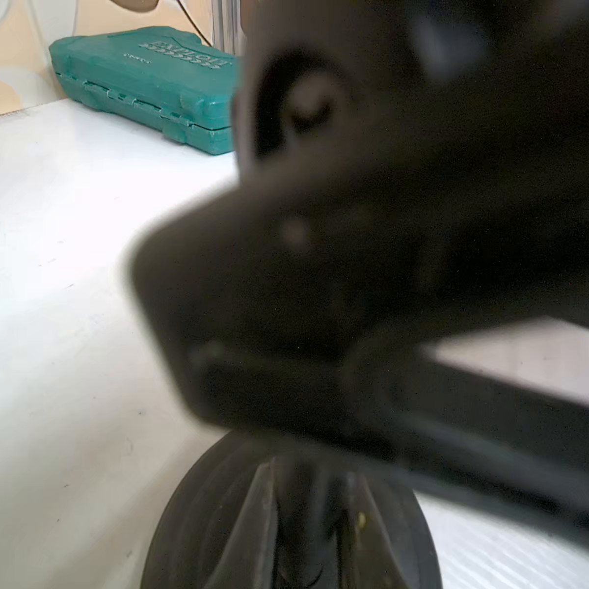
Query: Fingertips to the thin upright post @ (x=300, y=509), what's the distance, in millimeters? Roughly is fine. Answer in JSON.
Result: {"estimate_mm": 25}
